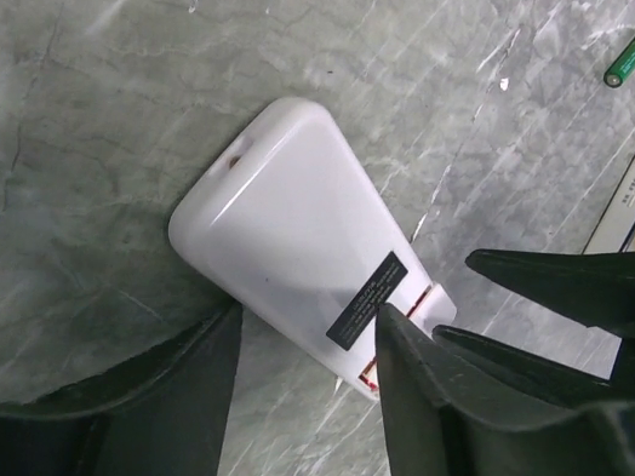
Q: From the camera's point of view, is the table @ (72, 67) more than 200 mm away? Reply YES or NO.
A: NO.
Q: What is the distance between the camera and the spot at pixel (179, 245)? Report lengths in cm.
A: Looks like 12 cm.
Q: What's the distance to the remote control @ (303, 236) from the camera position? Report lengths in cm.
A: Around 14 cm.
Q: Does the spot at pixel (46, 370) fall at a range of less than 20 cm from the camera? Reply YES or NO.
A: YES.
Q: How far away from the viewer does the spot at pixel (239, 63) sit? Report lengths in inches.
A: 5 in, roughly.
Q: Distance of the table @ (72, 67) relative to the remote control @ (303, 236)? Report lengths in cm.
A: Around 7 cm, point to point.
